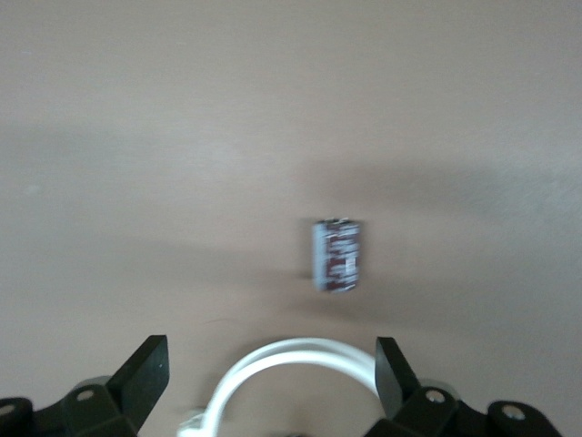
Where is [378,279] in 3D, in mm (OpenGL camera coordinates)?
(63, -42, -262)

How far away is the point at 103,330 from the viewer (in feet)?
0.963

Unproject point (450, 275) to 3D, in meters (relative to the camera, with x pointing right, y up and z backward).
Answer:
(0.114, -0.039, -0.256)

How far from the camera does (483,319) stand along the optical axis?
0.846 feet

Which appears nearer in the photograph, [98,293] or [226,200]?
[226,200]

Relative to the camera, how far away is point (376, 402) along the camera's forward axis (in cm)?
27.6

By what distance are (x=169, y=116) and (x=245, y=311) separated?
6.30 inches

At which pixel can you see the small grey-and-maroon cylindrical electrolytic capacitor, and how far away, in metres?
[338,255], 0.235 metres

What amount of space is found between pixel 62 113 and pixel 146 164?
0.256 ft

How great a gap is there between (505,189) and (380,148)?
0.091m

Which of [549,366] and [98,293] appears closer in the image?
[549,366]

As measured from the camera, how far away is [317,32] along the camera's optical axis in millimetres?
242

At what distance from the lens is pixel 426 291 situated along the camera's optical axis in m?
0.259

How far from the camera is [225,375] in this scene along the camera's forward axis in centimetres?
28.7

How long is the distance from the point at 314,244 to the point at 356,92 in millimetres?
112

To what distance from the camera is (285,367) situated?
0.281 meters

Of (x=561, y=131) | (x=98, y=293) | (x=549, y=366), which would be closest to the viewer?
(x=561, y=131)

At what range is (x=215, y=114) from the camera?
25.8cm
